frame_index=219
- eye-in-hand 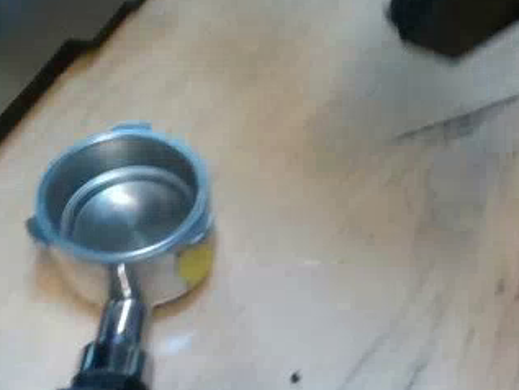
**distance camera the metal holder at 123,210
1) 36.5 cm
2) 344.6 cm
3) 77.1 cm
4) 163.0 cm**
1)

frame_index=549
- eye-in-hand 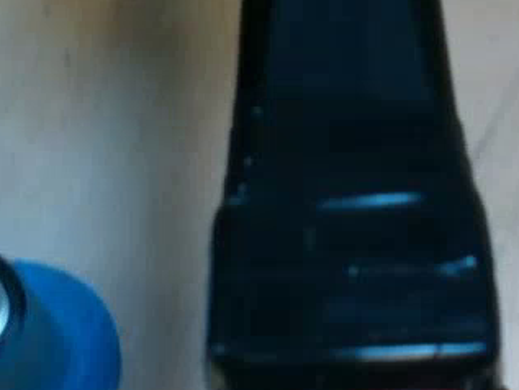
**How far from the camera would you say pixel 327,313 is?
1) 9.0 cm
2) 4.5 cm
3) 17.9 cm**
1)

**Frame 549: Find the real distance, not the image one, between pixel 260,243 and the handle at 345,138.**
1.4 cm.

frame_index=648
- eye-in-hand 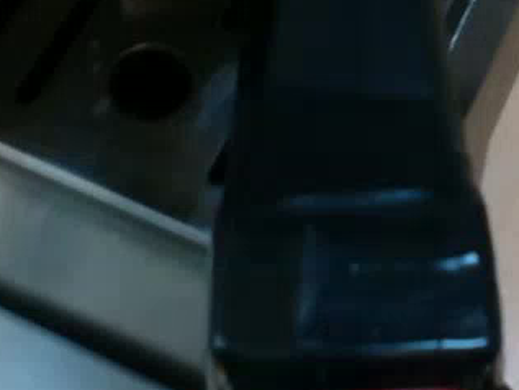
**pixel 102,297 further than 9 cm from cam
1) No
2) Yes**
2)

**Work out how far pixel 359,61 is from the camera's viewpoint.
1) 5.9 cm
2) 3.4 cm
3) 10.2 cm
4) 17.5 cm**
3)

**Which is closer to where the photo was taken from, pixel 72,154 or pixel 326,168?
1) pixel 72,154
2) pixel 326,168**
2)

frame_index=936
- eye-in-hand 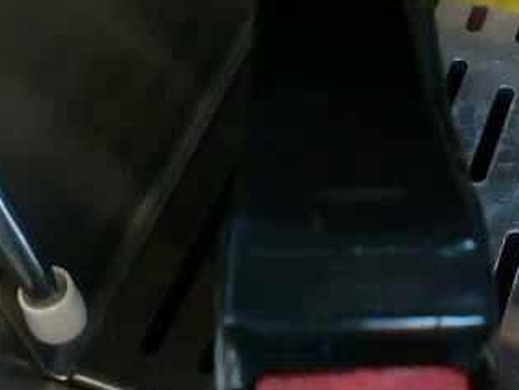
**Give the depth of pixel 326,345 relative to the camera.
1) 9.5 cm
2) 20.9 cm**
1)

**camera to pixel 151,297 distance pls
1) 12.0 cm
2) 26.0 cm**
2)

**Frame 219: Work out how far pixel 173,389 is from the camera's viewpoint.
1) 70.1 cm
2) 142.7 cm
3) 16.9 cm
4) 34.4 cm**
4)

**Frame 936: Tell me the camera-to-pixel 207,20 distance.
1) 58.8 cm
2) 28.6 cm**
2)

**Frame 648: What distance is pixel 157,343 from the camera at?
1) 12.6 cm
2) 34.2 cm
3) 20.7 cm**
3)

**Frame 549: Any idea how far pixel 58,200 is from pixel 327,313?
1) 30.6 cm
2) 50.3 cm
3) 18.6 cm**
3)

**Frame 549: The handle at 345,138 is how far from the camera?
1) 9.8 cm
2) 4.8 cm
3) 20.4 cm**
1)

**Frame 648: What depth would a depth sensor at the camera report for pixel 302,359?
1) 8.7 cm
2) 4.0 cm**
1)

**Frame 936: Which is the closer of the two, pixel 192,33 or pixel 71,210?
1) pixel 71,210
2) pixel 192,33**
1)

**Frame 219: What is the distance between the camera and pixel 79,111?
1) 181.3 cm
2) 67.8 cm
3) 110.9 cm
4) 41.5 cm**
4)

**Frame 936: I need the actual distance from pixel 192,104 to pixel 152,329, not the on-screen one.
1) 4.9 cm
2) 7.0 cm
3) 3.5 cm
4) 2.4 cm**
2)

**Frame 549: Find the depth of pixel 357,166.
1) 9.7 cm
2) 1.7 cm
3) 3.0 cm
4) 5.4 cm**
1)

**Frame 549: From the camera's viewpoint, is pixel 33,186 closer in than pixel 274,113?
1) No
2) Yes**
1)

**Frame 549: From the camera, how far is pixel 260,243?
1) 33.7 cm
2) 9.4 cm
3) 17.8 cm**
2)

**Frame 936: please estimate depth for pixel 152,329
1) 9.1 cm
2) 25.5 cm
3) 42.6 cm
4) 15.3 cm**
2)

